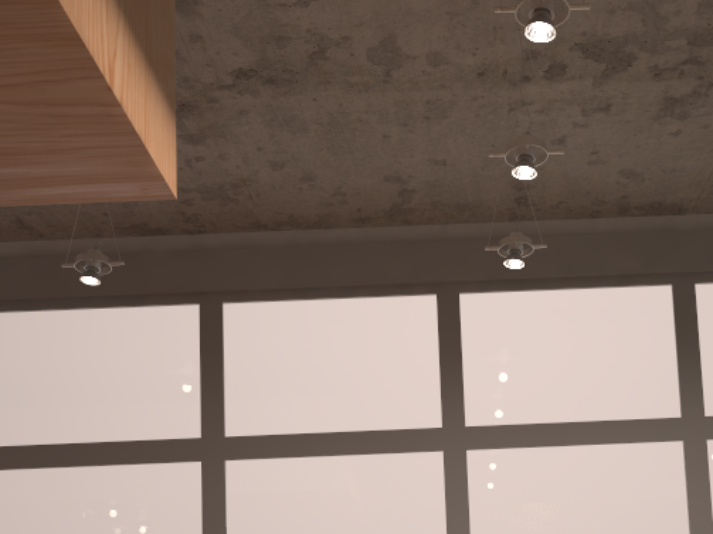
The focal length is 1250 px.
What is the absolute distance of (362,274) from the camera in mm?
5473

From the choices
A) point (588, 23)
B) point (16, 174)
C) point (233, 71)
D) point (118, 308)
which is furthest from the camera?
point (118, 308)

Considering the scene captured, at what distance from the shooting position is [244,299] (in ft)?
18.1

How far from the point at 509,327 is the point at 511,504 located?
77 centimetres

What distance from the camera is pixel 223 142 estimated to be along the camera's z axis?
4.77 meters

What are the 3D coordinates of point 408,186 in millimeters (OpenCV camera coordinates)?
(215, -318, 5170)

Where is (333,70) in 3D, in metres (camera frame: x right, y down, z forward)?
(-0.07, -0.63, 4.27)

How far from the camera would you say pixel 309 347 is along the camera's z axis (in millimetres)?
5426

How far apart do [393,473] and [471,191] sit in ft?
3.96

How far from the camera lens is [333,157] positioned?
16.1 ft

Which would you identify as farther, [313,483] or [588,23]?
[313,483]

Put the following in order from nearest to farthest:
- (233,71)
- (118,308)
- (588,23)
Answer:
(588,23)
(233,71)
(118,308)

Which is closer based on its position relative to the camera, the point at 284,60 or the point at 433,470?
the point at 284,60

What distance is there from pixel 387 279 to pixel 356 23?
1.66 m

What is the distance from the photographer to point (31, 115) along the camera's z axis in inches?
110

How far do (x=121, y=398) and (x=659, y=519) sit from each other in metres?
2.34

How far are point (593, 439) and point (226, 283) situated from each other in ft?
5.59

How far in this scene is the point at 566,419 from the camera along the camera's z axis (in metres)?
5.23

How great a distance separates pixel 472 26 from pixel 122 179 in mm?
1387

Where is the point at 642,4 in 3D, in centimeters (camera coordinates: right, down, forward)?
(86, -78, 389)

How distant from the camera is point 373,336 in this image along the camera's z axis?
5421 mm

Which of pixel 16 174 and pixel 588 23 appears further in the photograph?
pixel 588 23

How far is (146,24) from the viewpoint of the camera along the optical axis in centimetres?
305
